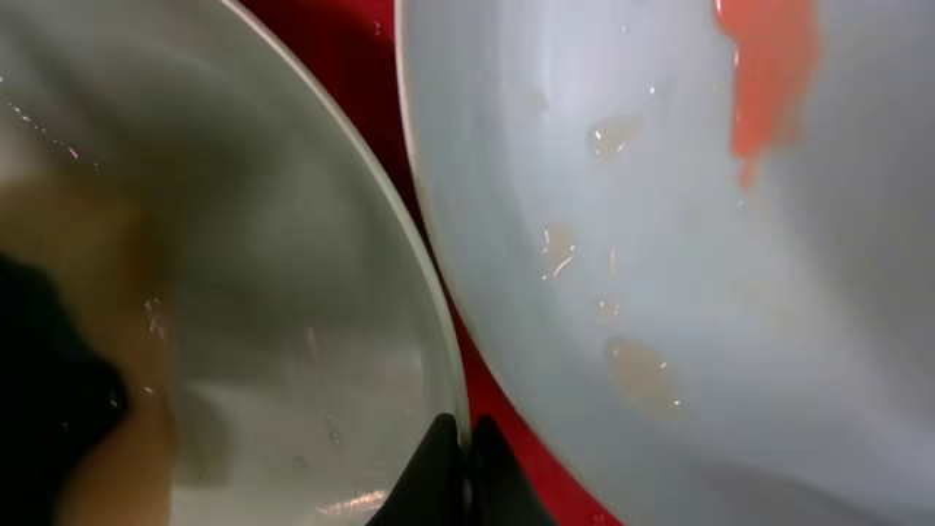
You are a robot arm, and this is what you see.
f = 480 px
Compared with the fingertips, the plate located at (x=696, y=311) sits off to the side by 0.05 m right.
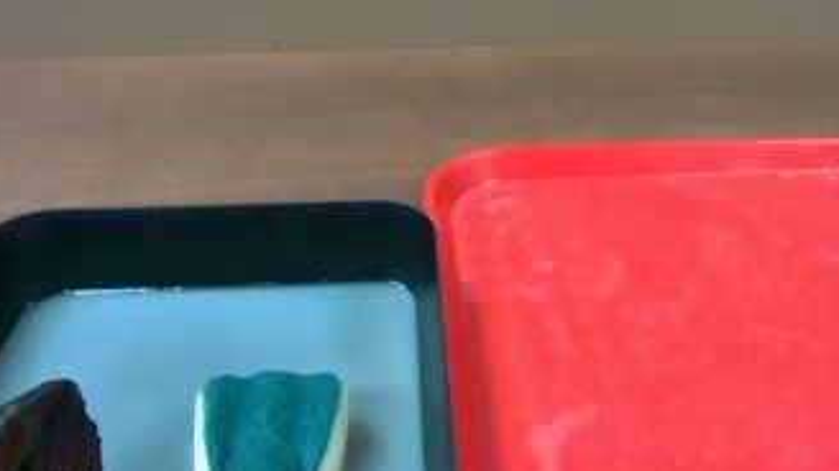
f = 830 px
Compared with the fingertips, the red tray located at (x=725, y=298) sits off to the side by 0.10 m right.
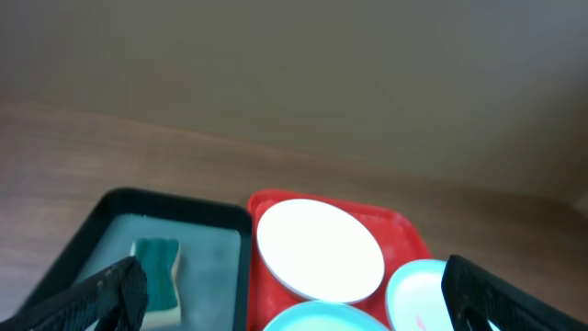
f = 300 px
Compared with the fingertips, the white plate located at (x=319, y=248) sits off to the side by 0.04 m right.
